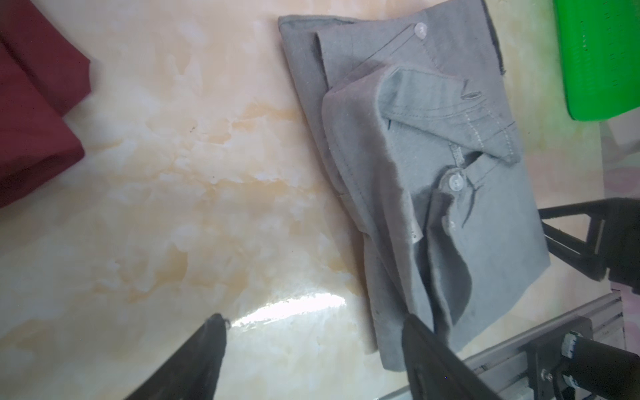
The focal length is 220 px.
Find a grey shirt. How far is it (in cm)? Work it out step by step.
Position in the image: (432, 173)
Edges: (382, 20), (481, 332)
Size in pixels = sqrt((481 - 382)^2 + (332 - 20)^2) = 327 px
Physical size ≈ 22.9 cm
Distance = focal length * physical size / size in pixels = 220 * 22.9 / 327 = 15.4 cm
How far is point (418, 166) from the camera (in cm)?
16.1
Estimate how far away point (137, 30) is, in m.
0.13
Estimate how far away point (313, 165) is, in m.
0.17
